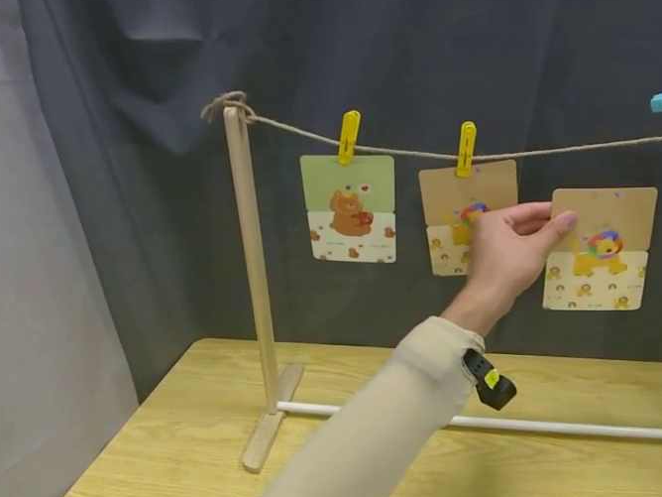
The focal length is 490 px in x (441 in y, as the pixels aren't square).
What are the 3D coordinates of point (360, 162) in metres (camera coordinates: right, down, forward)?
(0.031, -0.097, 0.503)

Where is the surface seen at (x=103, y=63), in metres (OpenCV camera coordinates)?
(-0.276, -0.250, 0.659)

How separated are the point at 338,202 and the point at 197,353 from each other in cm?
49.5

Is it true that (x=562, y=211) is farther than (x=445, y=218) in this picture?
No

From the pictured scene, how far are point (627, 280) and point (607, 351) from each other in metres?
0.38

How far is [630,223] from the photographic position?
433 millimetres

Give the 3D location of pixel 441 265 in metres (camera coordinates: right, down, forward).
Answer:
(0.123, 0.020, 0.533)

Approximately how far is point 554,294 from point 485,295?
0.384 feet

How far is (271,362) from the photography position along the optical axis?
0.65 meters

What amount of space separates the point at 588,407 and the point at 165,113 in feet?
2.42

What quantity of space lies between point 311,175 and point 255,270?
0.493 feet

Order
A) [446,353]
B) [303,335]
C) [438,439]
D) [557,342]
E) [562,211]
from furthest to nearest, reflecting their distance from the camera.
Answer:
[303,335], [557,342], [438,439], [562,211], [446,353]

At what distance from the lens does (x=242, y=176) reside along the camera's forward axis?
1.772 feet

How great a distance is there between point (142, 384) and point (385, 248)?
1.618ft

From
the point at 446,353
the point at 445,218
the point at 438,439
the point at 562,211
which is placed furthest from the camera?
the point at 438,439

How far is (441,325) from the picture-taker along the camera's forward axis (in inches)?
15.14

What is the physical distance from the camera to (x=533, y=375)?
73.6cm

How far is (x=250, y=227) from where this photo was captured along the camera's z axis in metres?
0.56

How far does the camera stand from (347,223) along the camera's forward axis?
538mm

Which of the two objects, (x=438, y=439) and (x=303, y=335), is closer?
(x=438, y=439)

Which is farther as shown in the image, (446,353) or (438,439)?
(438,439)

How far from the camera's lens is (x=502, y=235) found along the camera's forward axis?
41.8 cm

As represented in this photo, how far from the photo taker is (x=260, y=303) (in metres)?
0.62
